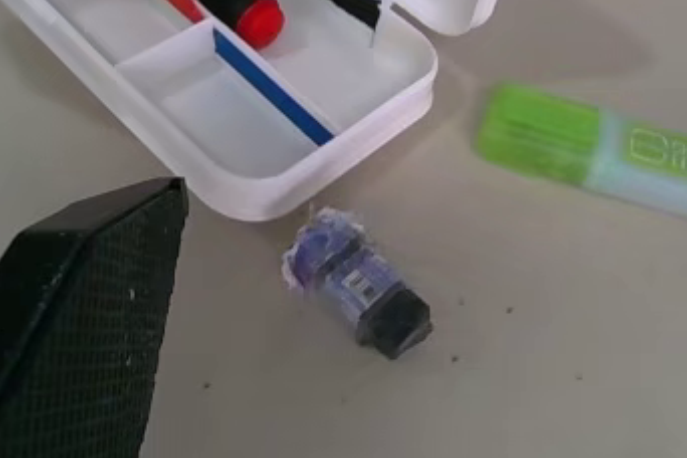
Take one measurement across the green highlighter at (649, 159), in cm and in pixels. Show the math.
Physical size: about 2.2 cm
Edges: (638, 202), (658, 128)
Size in the image = sqrt((658 - 638)^2 + (202 - 128)^2) = 77 px
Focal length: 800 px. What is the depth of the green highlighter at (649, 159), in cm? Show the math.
Distance = focal length * physical size / size in the image = 800 * 2.2 / 77 = 22.9 cm
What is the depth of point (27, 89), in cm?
22.2
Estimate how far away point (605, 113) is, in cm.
22.9
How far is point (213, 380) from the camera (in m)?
0.18
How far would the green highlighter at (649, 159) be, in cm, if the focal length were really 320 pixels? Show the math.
Distance = focal length * physical size / size in the image = 320 * 2.2 / 77 = 9.1 cm
